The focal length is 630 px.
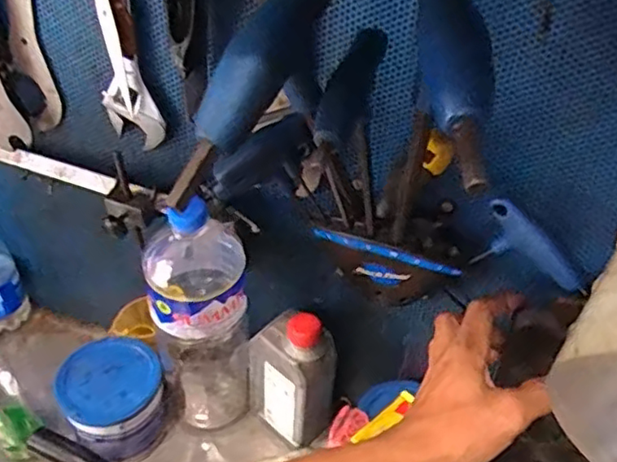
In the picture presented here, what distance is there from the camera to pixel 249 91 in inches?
11.84

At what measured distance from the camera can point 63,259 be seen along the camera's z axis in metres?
0.761

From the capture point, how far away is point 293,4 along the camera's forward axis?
0.309 meters

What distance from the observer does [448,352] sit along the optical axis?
1.481 ft

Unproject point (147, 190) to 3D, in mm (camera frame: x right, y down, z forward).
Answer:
(-155, -39, 606)

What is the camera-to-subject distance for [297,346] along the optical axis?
58.7 centimetres

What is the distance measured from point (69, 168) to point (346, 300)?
30.8 cm

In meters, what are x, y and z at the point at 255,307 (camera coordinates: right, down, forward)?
(-0.056, 0.081, 0.660)

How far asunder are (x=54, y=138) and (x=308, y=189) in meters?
0.272

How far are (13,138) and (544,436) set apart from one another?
22.34 inches

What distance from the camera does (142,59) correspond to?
1.807 feet

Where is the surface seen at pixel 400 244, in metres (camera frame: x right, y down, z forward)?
(0.072, 0.011, 0.498)

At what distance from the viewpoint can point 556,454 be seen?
1.797 ft

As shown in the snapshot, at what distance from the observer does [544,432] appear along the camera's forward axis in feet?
1.770

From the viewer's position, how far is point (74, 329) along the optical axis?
0.806 m

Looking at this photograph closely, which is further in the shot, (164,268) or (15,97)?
(15,97)

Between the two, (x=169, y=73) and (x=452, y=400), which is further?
(x=169, y=73)

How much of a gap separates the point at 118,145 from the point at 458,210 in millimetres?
323

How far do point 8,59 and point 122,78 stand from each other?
121 mm

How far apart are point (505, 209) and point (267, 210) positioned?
0.217 meters

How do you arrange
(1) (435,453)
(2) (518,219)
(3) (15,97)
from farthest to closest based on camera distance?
1. (3) (15,97)
2. (2) (518,219)
3. (1) (435,453)

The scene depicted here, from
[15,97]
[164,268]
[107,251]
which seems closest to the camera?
[164,268]
